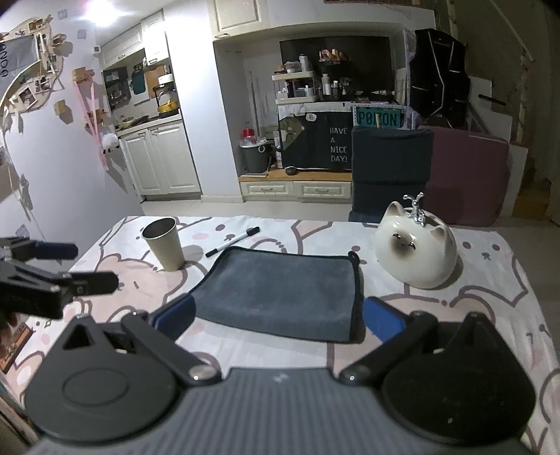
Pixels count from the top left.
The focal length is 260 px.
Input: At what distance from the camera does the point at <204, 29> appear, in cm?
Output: approximately 149.7 centimetres
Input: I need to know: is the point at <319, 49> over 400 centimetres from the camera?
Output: no
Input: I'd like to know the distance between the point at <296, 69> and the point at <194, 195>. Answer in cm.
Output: approximately 156.9 centimetres
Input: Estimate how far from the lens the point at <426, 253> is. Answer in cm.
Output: approximately 38.7 centimetres
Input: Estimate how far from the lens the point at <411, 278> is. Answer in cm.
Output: approximately 42.0 centimetres
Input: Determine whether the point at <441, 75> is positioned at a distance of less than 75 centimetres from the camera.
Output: no
